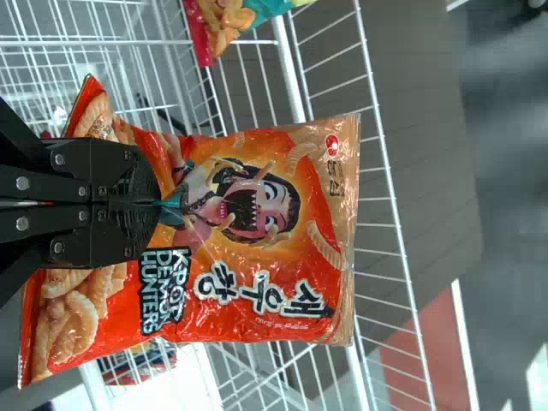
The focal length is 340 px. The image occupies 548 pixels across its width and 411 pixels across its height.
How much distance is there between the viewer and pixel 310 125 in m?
0.228

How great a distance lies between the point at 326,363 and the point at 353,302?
1.375ft

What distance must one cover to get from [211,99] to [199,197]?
0.356m

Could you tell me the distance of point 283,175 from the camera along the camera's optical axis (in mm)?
213

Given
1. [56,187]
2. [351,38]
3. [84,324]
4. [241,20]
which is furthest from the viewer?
[351,38]

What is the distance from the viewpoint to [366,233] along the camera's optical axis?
0.678 m

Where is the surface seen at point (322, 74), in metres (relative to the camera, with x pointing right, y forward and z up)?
(0.092, 0.630, 0.239)

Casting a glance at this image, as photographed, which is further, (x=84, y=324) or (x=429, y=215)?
(x=429, y=215)

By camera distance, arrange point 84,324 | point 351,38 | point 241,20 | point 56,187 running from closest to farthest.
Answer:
point 56,187
point 84,324
point 241,20
point 351,38

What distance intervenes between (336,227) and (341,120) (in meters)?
0.075

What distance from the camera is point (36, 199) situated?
0.112m

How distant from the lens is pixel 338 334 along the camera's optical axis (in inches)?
9.63

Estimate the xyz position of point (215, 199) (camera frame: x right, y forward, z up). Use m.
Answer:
(-0.034, 0.197, 0.001)

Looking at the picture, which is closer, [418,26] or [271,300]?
[271,300]

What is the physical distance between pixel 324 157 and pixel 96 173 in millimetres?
138

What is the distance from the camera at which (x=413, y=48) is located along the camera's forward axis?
813 millimetres

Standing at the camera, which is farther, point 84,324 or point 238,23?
point 238,23

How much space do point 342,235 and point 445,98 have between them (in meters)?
0.836

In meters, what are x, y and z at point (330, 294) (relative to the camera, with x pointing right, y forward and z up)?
(0.039, 0.230, -0.064)

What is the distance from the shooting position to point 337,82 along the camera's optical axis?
0.653 metres

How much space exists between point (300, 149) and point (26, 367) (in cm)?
19.6

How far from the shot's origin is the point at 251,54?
0.541m

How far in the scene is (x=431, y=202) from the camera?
829 mm
